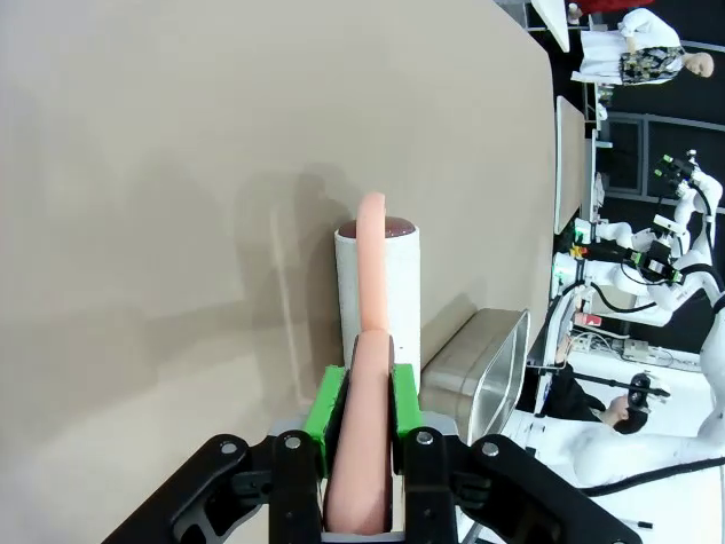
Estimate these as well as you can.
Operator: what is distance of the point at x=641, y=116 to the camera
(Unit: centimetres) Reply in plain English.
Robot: The camera is 348.8 cm from the point at x=641, y=116.
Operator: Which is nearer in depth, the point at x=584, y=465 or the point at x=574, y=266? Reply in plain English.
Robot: The nearer one is the point at x=584, y=465.
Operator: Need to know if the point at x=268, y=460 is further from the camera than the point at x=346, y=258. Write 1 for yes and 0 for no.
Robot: 0
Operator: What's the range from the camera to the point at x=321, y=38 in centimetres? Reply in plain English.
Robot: I'd estimate 19.5 cm.
